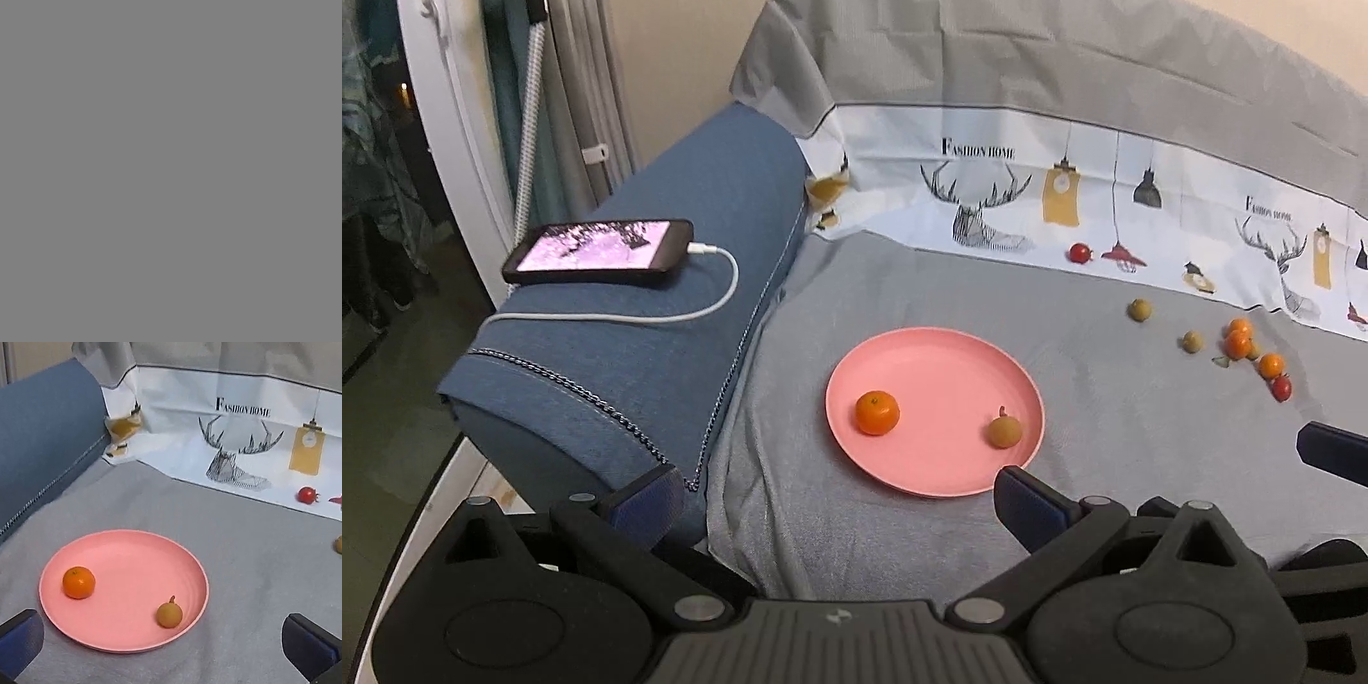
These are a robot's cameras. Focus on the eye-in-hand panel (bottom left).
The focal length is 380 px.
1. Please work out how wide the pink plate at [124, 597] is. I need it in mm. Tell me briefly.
Just about 199 mm.
